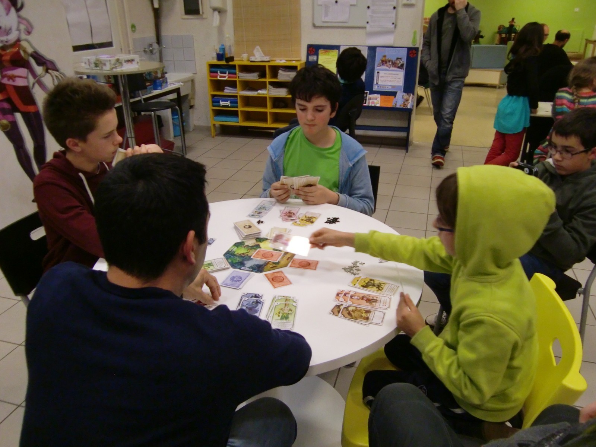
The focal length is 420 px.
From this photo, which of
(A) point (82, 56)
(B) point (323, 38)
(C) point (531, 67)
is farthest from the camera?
(B) point (323, 38)

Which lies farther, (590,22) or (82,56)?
(590,22)

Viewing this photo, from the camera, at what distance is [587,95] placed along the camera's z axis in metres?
3.22

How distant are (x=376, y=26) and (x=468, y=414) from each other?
5.11 meters

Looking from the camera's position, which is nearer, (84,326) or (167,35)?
(84,326)

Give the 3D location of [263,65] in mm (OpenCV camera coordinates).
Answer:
(-465, -2152, 5773)

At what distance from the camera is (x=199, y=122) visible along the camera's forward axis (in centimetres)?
666

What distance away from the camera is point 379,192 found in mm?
4230

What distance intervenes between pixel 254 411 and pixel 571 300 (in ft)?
7.85

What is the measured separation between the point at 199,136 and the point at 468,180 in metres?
5.62

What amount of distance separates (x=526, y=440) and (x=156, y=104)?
4.71m

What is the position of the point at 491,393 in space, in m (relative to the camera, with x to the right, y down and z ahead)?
(0.49, 0.43, 1.07)

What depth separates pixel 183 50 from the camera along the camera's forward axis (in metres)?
6.16

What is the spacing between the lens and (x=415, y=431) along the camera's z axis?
101cm

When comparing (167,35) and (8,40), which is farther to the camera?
(167,35)

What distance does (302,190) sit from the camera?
1969mm

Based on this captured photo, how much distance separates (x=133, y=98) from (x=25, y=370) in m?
3.52

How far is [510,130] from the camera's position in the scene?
4.13 m

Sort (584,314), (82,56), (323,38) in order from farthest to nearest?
(323,38), (82,56), (584,314)

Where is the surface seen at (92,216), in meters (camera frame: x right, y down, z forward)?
(-0.83, -0.03, 1.70)

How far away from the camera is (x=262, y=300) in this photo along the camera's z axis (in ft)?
4.33

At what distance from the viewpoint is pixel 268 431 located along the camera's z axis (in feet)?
3.75

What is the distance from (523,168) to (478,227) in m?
1.74
